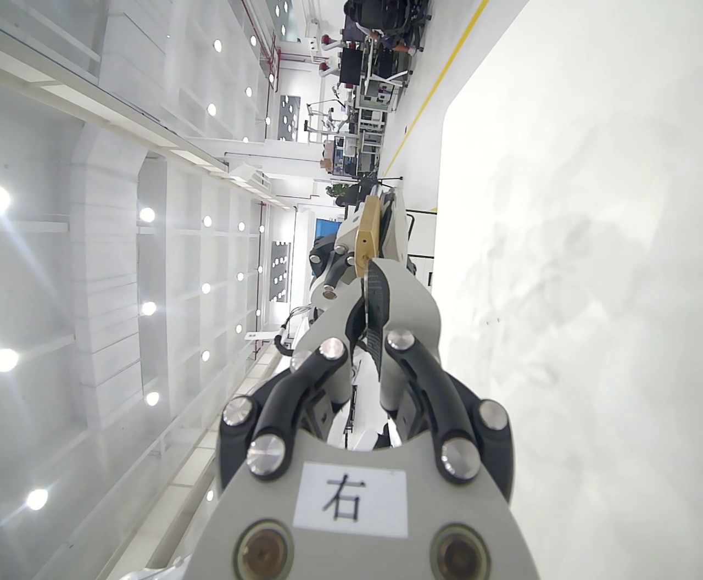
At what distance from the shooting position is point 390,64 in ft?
13.58

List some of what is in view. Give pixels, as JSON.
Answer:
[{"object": "thin silver key", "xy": [362, 308]}]

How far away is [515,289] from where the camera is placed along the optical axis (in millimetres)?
269

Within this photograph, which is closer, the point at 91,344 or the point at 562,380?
the point at 562,380

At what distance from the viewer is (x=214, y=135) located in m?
5.05

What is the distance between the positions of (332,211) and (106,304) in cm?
488.1

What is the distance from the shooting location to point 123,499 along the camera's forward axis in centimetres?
326.1

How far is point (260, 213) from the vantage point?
6.91m

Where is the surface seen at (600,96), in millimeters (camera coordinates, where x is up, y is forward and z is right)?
(130, 175, 176)

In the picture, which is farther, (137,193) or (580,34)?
(137,193)

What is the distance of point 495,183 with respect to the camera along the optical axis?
312 mm

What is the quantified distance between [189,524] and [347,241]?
6.01 metres

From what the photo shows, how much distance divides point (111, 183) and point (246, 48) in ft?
15.58

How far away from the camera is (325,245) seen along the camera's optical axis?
0.21 m

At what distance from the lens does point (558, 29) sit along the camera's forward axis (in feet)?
0.69

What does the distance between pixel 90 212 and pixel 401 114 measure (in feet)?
15.70

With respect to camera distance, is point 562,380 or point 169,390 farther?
point 169,390

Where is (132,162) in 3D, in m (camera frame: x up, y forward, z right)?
(1.556, 3.355, -3.092)
